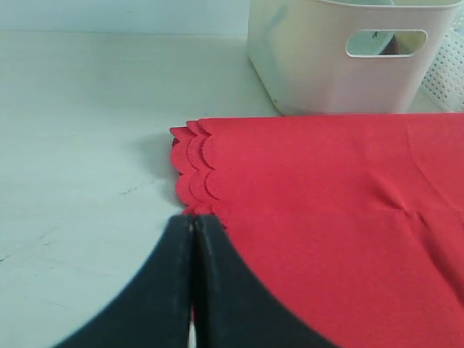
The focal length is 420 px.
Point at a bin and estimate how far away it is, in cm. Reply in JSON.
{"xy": [324, 66], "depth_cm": 42.2}
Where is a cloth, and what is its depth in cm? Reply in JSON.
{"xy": [333, 204], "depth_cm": 37.0}
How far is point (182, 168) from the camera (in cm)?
39.1
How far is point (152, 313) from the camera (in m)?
0.070
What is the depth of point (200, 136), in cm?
41.2
